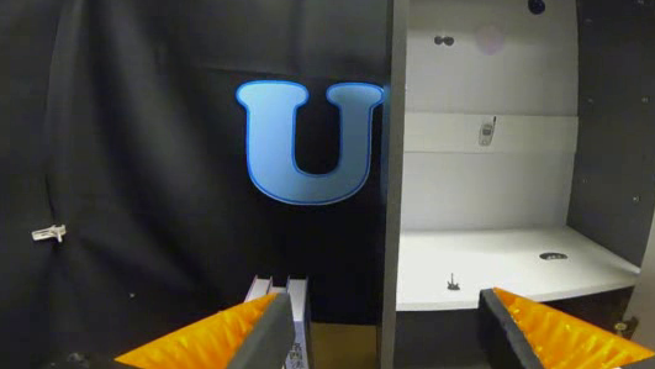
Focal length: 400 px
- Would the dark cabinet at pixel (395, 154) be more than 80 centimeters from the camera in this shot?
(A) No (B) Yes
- (A) No
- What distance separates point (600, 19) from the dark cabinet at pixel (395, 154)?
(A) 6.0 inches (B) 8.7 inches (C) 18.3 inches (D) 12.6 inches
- (C) 18.3 inches
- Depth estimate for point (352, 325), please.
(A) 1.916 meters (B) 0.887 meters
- (B) 0.887 meters
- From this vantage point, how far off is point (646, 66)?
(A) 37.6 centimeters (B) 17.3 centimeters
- (A) 37.6 centimeters
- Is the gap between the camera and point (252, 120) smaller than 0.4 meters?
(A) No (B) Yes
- (A) No
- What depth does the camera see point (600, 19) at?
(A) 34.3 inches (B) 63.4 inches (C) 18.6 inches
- (C) 18.6 inches
